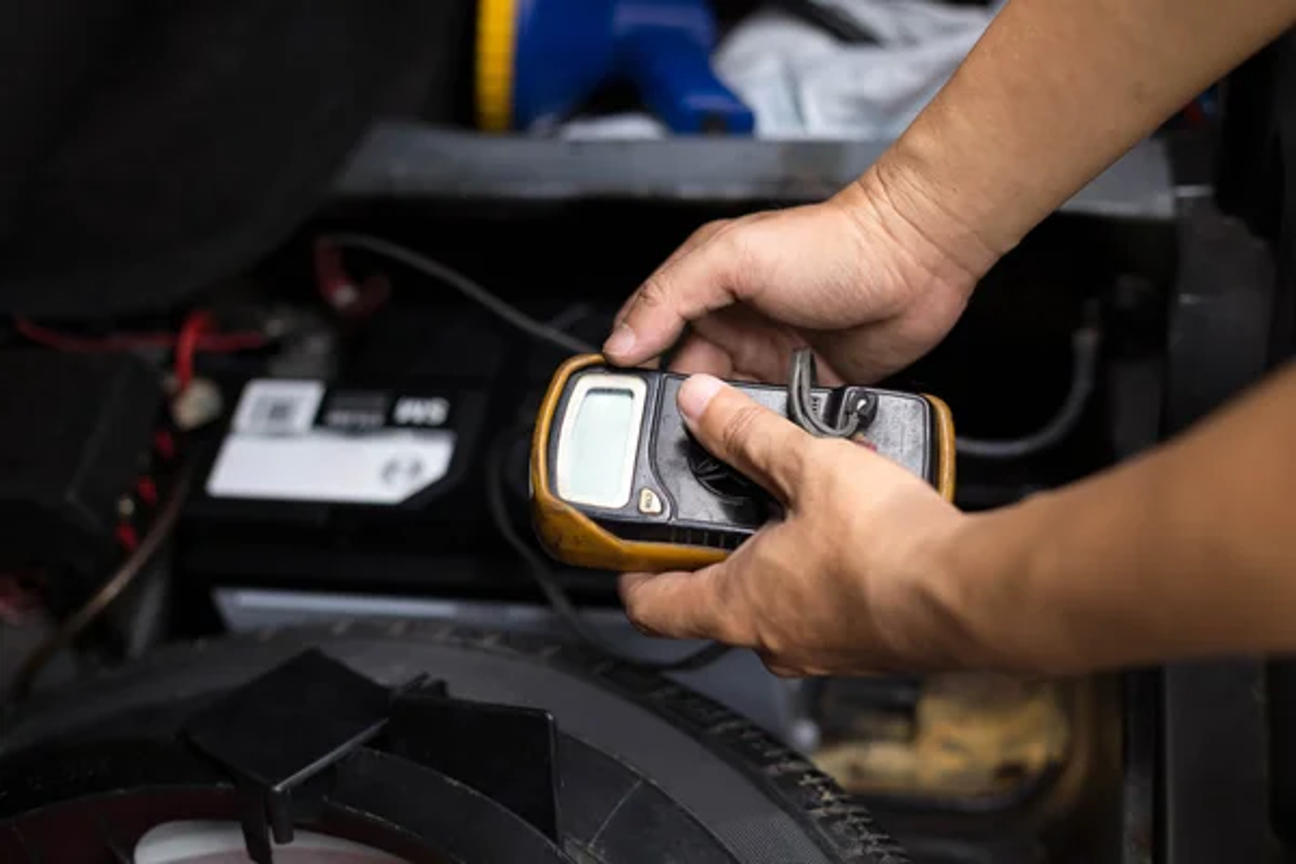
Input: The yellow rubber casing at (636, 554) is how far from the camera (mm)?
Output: 810
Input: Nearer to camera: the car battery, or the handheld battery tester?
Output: handheld battery tester
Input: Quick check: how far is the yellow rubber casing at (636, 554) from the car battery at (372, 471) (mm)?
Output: 242
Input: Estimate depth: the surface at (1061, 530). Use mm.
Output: 626
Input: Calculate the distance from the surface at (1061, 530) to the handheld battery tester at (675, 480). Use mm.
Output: 227
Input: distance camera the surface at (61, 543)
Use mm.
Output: 978
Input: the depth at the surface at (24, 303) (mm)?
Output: 1091
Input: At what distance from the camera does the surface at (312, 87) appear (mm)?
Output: 1154
